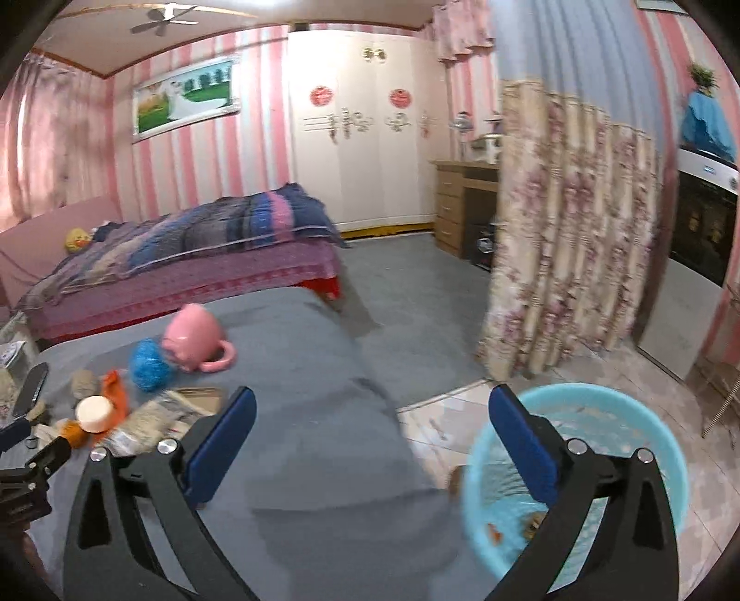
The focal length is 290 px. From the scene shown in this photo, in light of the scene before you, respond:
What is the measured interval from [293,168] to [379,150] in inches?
38.86

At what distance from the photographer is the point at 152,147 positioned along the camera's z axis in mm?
2050

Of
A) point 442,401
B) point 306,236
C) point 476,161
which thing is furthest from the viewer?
point 476,161

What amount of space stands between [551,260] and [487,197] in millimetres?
1349

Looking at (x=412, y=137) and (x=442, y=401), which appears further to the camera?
(x=412, y=137)

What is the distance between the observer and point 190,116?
206.7 cm

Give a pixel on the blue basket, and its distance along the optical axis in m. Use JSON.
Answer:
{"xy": [601, 407], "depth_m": 0.230}

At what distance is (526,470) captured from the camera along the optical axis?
0.070m

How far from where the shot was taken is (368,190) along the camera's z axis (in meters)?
2.504

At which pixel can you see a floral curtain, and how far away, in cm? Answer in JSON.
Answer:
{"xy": [569, 231], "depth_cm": 64.8}

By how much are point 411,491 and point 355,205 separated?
2580 millimetres

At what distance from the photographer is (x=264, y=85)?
2.200 meters

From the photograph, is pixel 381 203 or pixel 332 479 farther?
pixel 381 203

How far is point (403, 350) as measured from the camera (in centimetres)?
115.6

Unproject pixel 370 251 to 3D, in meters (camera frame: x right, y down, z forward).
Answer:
(-0.002, -0.423, 2.306)

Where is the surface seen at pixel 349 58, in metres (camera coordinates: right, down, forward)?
(-0.193, -2.239, 1.881)

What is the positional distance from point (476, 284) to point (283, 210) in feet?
3.891

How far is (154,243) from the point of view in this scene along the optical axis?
3.464 feet

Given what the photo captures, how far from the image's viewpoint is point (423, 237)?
2.631 meters
